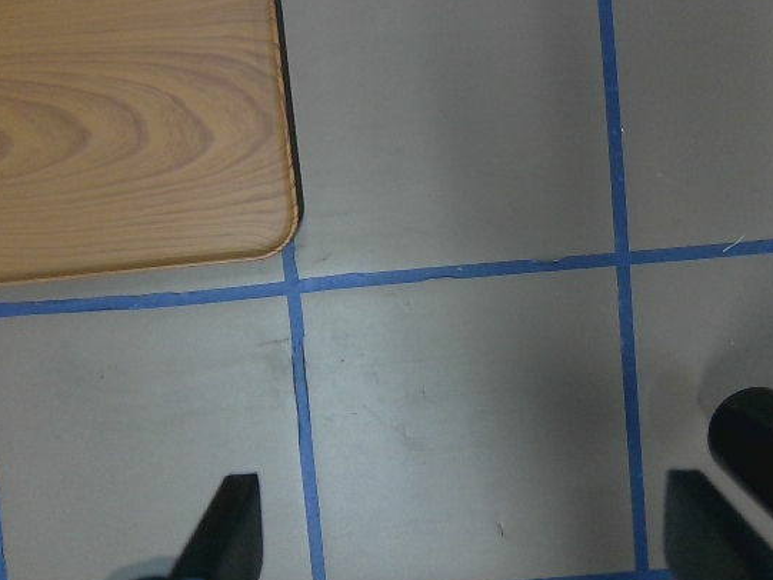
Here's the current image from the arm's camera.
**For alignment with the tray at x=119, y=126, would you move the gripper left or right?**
left

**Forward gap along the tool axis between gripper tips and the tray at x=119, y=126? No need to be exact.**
around 33 centimeters

